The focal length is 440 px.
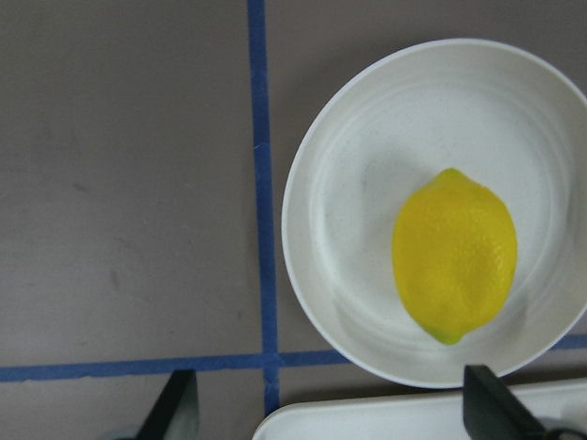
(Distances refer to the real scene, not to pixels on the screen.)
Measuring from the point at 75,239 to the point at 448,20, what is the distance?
257 mm

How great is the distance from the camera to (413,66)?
0.800ft

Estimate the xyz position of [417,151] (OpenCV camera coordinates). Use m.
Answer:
(0.075, -0.042, 0.264)

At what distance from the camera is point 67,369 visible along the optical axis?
10.84 inches

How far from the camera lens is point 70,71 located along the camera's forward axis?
0.25 metres

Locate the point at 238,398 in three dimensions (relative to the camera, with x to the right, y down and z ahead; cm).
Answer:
(-3.5, 11.6, 28.5)

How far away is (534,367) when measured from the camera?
11.54 inches

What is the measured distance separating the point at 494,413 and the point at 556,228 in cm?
19.4

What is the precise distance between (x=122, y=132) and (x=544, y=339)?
283 millimetres

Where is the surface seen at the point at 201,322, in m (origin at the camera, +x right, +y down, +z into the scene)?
(-0.058, 0.065, 0.276)

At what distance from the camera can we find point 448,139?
0.26 metres

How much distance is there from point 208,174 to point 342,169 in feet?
0.26

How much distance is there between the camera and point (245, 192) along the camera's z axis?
0.27 m

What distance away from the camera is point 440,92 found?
25.8 centimetres

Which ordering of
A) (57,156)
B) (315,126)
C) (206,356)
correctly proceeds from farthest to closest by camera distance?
(206,356)
(57,156)
(315,126)

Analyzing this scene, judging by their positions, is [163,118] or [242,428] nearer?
[163,118]

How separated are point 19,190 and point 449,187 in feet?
0.80

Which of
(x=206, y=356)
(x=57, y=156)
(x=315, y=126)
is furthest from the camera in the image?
(x=206, y=356)

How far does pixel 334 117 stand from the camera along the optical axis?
0.795ft

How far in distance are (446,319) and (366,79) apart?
0.13 m

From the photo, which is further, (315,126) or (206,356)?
(206,356)

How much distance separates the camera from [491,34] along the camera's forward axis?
259mm

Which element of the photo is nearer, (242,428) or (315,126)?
(315,126)
